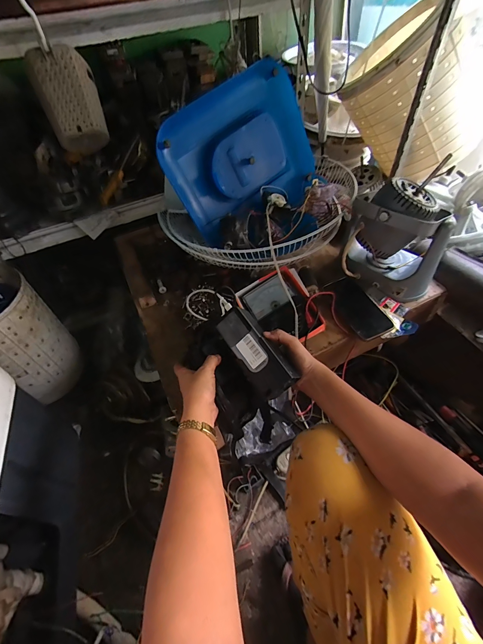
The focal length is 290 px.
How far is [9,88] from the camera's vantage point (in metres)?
0.76

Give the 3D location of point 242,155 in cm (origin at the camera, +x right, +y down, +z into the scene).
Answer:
(0.1, -34.7, 61.2)

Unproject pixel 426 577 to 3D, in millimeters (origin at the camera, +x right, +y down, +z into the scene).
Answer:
(212, 293, 338)

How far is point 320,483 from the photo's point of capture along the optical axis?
0.38 meters

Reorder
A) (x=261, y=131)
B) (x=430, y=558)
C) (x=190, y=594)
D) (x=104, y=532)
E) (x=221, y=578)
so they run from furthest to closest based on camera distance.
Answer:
(x=104, y=532) → (x=261, y=131) → (x=430, y=558) → (x=221, y=578) → (x=190, y=594)

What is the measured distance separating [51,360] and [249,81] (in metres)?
0.83

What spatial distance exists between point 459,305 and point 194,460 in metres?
0.69

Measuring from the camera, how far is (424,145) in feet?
2.57

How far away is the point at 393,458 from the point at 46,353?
841 mm

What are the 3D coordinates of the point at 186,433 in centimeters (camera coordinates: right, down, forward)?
(-6.9, 14.0, 36.7)

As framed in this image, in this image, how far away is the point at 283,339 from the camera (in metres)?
0.48

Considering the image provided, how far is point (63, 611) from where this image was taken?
537 mm

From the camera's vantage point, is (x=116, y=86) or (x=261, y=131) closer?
(x=261, y=131)

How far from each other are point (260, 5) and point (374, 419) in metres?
0.93

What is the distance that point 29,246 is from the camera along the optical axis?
80.8 centimetres

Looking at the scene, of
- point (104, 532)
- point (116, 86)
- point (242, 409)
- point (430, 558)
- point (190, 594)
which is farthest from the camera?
point (116, 86)

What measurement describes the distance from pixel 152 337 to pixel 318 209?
0.47 metres

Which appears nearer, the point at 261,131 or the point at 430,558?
the point at 430,558

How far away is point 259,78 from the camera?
57.2cm

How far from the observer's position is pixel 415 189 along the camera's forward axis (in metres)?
0.56

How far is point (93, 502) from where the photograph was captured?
2.474ft

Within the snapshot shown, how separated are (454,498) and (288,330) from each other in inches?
12.82

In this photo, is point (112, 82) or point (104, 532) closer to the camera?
point (104, 532)
